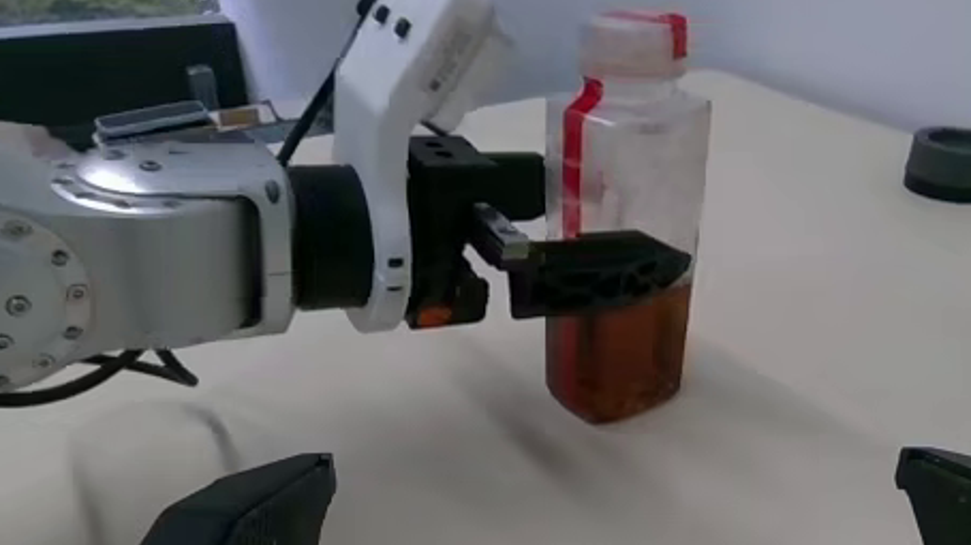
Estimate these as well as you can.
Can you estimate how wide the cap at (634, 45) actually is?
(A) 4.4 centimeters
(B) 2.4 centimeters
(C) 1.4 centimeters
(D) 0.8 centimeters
(B) 2.4 centimeters
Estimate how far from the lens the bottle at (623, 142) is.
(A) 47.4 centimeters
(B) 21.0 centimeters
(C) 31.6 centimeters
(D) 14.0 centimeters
(C) 31.6 centimeters
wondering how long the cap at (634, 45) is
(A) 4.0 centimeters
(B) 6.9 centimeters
(A) 4.0 centimeters
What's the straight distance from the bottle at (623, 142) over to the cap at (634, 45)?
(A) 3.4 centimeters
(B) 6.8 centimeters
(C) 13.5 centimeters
(A) 3.4 centimeters
